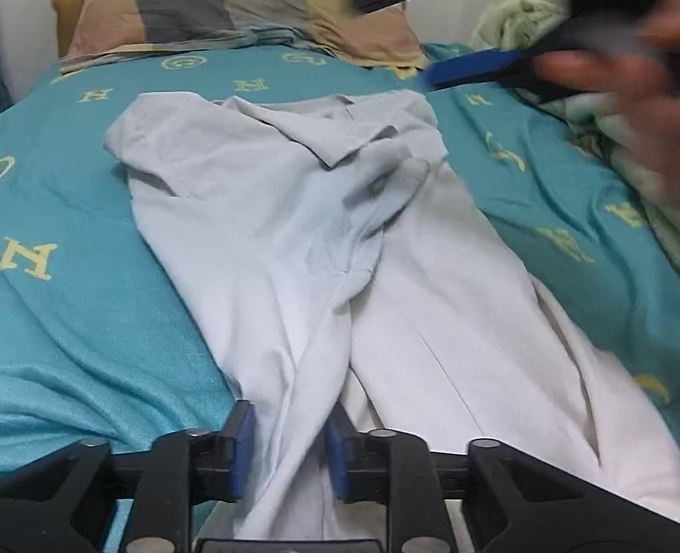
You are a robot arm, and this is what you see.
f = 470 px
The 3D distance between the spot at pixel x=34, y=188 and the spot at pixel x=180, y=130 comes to 15.4 centimetres.
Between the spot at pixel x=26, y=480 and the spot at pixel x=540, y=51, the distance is 26.4 centimetres.
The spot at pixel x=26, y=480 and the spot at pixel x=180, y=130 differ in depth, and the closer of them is the spot at pixel x=26, y=480.
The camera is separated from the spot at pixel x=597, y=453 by 17.1 centimetres.
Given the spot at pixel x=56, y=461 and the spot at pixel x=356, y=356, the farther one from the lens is the spot at pixel x=356, y=356.
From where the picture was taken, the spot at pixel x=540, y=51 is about 20.8 centimetres away.
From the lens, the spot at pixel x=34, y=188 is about 34.5 centimetres away.
